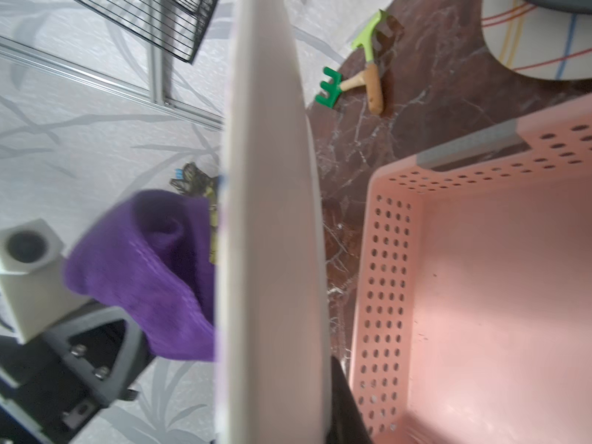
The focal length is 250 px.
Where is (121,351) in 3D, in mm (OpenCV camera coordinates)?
(-114, 79, 171)

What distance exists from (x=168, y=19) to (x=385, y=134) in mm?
512

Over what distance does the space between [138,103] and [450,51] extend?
82.1 cm

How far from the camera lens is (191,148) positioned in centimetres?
82.0

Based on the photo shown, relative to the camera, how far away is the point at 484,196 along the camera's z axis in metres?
0.241

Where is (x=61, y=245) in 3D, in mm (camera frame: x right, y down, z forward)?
(-180, 17, 204)

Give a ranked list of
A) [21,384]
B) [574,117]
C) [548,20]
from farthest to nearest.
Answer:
[548,20] → [21,384] → [574,117]

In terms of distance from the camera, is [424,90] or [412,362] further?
[424,90]

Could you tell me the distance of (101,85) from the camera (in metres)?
0.730

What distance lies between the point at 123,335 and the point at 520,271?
324 millimetres

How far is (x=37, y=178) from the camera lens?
65.4 centimetres

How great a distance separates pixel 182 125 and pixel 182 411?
77.6 centimetres

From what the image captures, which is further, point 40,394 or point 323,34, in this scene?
point 323,34

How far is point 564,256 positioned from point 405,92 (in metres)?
0.287

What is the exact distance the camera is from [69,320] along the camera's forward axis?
0.579ft

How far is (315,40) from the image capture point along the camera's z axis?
0.564 metres

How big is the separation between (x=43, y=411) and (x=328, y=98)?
598 mm

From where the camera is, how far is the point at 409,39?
38.3 centimetres

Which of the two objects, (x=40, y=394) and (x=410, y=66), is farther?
(x=410, y=66)

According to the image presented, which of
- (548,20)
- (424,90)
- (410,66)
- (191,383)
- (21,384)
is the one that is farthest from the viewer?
(191,383)

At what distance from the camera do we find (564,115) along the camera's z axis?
0.141m

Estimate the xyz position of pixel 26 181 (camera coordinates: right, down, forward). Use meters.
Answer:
(-0.650, -0.092, 0.645)

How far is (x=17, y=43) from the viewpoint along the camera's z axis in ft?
2.135
